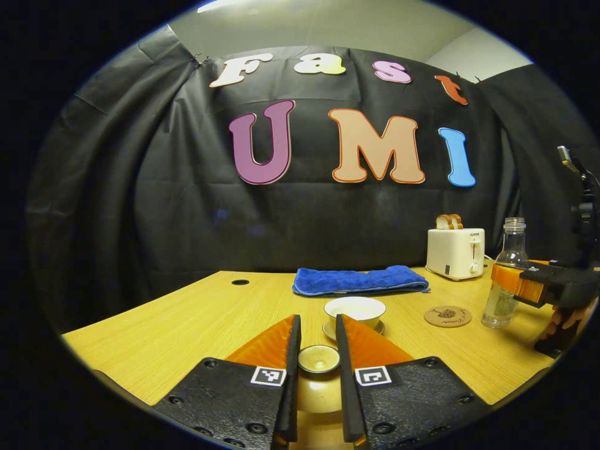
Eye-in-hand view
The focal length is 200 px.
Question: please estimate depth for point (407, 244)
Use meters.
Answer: 0.611 m

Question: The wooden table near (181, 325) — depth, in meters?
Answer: 0.255 m

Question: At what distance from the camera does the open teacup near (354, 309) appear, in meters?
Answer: 0.256 m

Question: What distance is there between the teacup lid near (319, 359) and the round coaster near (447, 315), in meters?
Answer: 0.303 m

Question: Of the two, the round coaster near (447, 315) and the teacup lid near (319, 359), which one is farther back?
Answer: the round coaster

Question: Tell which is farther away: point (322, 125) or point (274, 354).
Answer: point (322, 125)

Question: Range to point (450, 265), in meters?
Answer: 0.426 m

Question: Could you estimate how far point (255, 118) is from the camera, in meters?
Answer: 0.594 m

